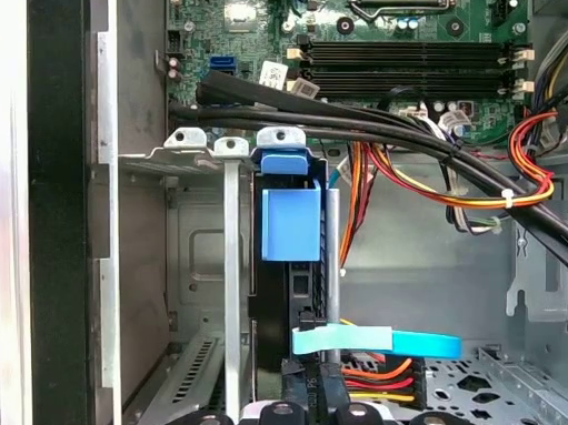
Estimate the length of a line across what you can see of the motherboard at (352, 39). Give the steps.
Physical span ≈ 24.2 cm
Edge pixels: (168, 39), (526, 39)
Span in pixels = 526 - 168 = 358 px
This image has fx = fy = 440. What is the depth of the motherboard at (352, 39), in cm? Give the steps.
Depth = focal length * physical span / span in pixels = 440 * 24.2 / 358 = 29.7 cm
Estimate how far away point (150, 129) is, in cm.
26.2
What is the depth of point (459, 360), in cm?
30.6
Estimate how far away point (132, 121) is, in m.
0.229
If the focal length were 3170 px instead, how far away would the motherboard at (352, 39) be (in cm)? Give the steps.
Depth = focal length * physical span / span in pixels = 3170 * 24.2 / 358 = 214.3 cm
